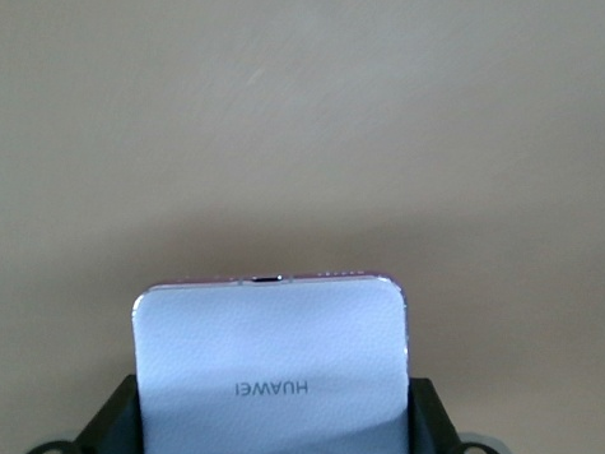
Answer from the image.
How far is the spot at pixel x=508, y=95 located from the spot at pixel x=205, y=8?
(A) 0.139 metres (B) 0.086 metres (C) 0.225 metres
Answer: A
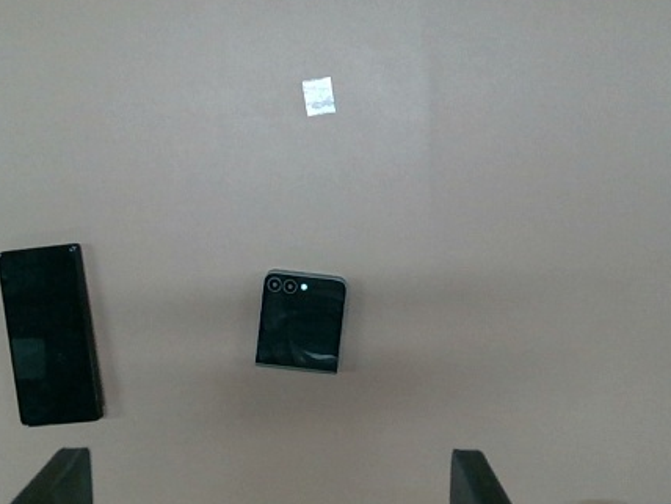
How far is the spot at pixel x=654, y=437 located from the spot at pixel x=435, y=145?
(A) 0.163 metres (B) 0.327 metres
Answer: B
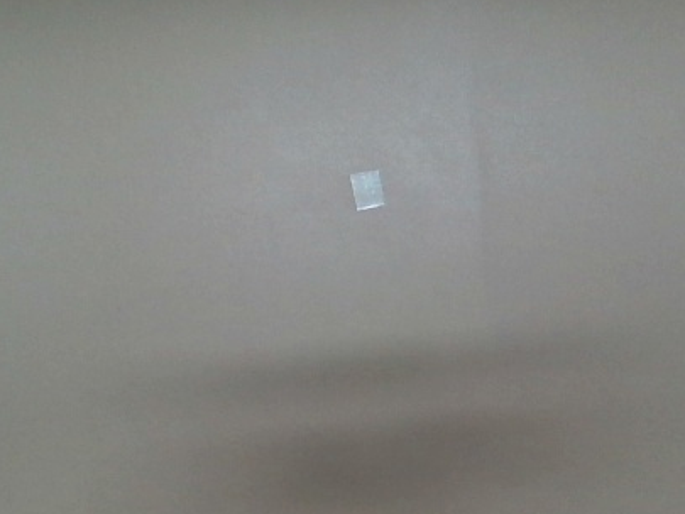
How far is the spot at pixel x=200, y=83 located from the spot at pixel x=278, y=242?
(A) 0.144 metres (B) 0.076 metres (C) 0.521 metres (D) 0.274 metres
Answer: A
